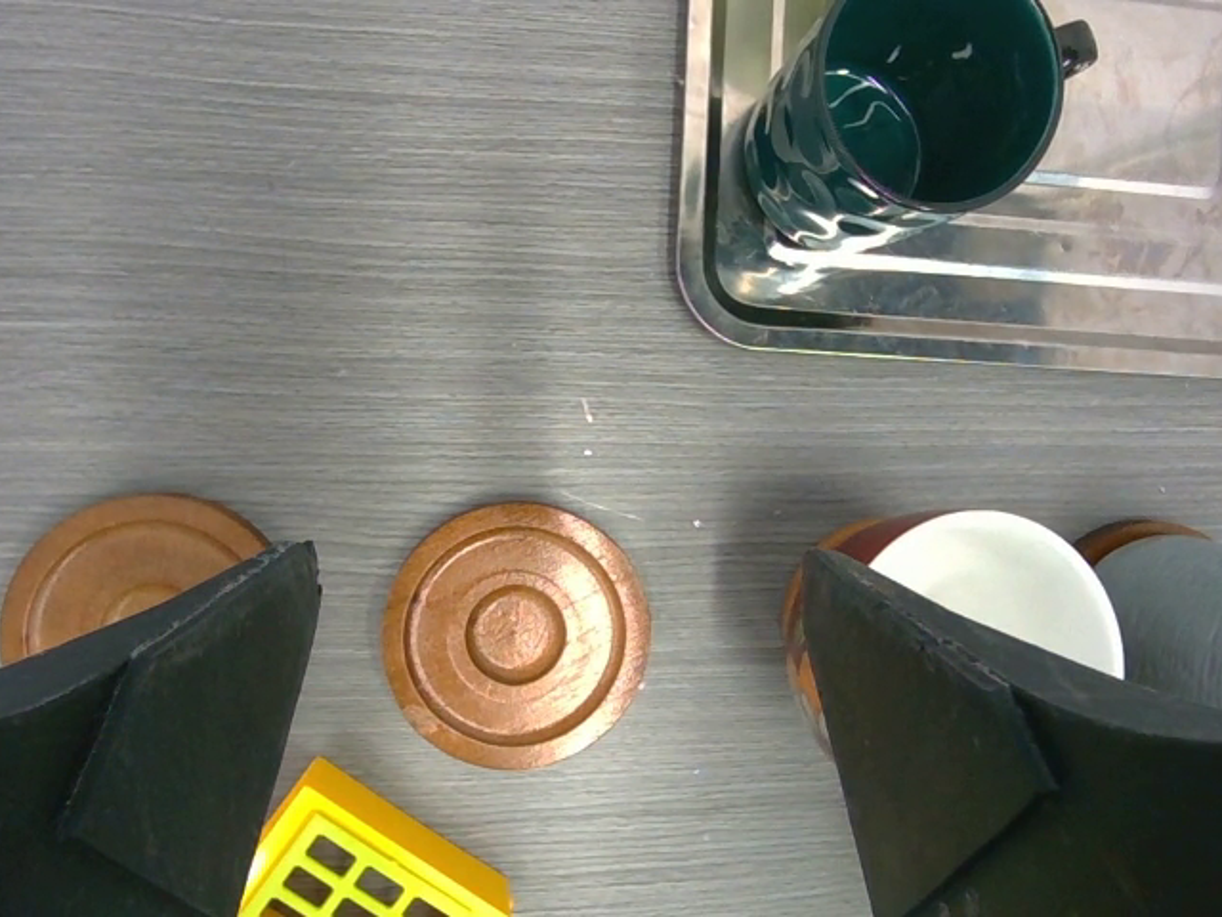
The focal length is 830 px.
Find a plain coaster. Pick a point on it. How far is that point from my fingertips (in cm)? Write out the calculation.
Where the fingertips would meet: pixel (556, 563), depth ≈ 14.9 cm
Plain coaster: pixel (115, 574), depth ≈ 31.4 cm
Ahead = object depth - fingertip depth = 31.4 - 14.9 = 16.5 cm
Right of the fingertips ≈ -17.2 cm
Down from the fingertips ≈ 2.4 cm
Distance = sqrt(ahead^2 + right^2 + down^2) = sqrt(16.5^2 + (-17.2)^2 + 2.4^2) = 24.0 cm
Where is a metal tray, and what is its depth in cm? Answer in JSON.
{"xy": [1098, 325], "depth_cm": 37.4}
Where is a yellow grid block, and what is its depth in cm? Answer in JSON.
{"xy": [363, 860], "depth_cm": 30.5}
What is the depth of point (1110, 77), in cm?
37.2
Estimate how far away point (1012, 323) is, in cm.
36.9
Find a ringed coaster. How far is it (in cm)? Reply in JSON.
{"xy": [516, 635], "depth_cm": 33.8}
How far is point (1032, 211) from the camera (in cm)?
36.9
